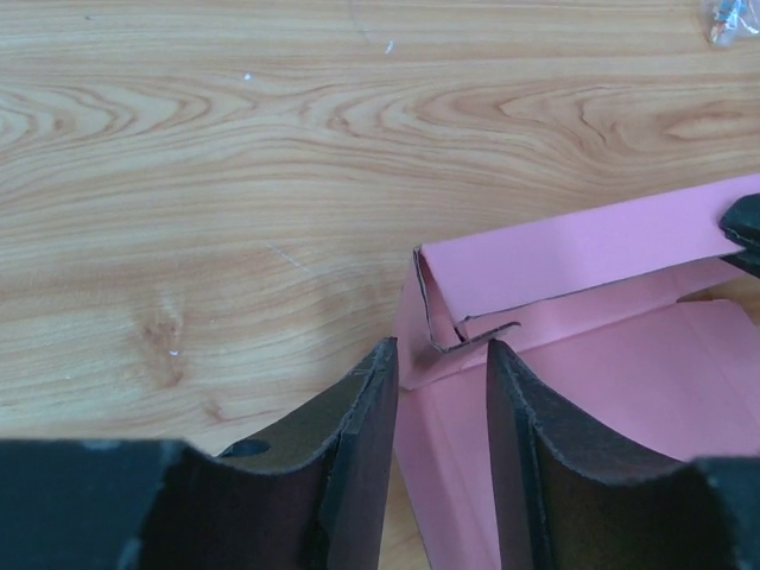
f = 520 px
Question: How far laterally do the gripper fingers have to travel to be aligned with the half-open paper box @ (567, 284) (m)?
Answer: Right: 0.031 meters.

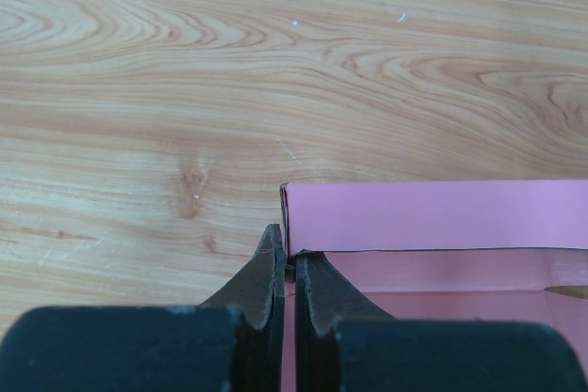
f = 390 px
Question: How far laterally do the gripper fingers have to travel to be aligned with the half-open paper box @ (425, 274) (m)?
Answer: Right: 0.063 meters.

